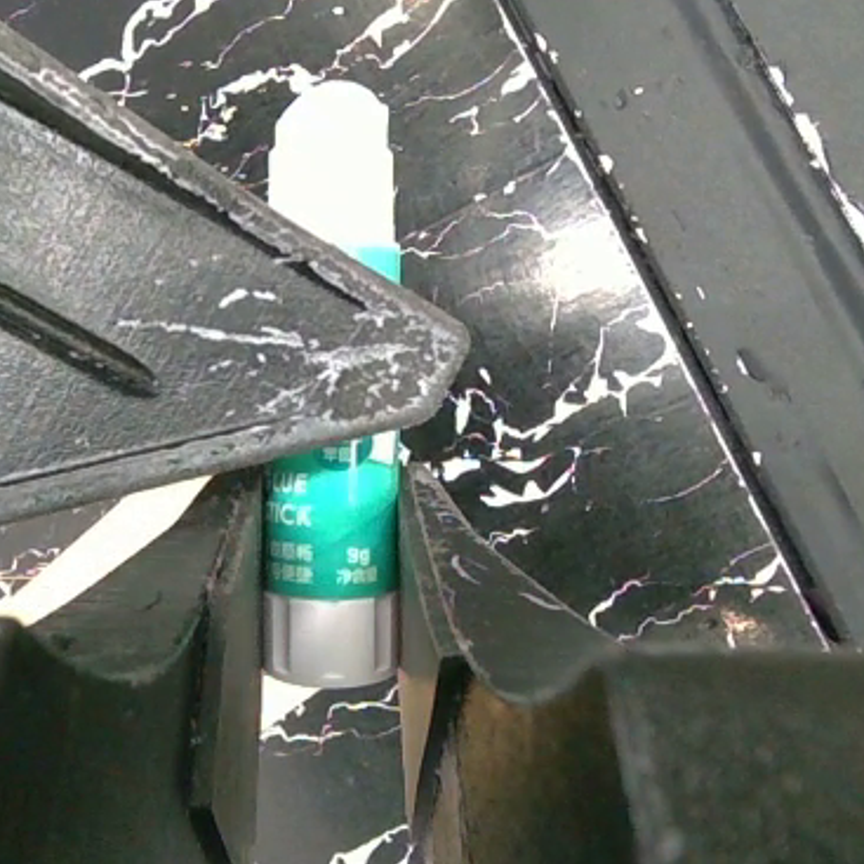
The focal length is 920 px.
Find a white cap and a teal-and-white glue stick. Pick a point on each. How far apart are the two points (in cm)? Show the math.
White cap: at (330, 158), depth ≈ 12.2 cm
Teal-and-white glue stick: at (330, 500), depth ≈ 12.1 cm
Gap in the image plane ≈ 4.5 cm
Depth gap = 12.2 − 12.1 = 0.1 cm
Total distance = √(gap in the image plane² + depth gap²) = √(4.5² + 0.1²) = 4.5 cm
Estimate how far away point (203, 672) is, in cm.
7.6
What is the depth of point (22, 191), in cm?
9.9
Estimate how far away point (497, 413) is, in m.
0.34
